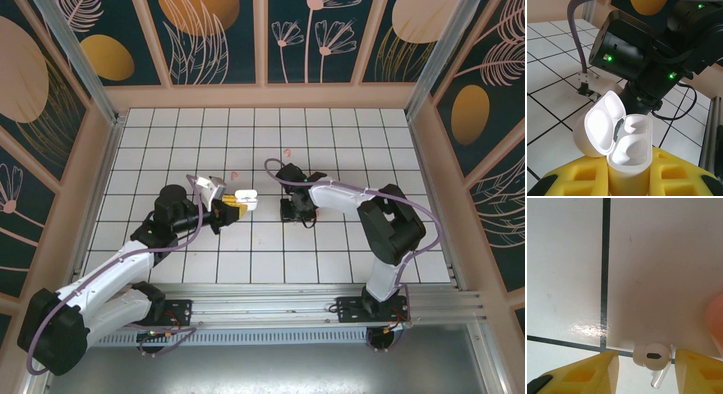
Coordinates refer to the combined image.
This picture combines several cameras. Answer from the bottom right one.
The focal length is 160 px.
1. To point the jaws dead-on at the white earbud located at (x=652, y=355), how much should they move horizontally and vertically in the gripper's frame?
0.003 meters right, 0.001 meters up.
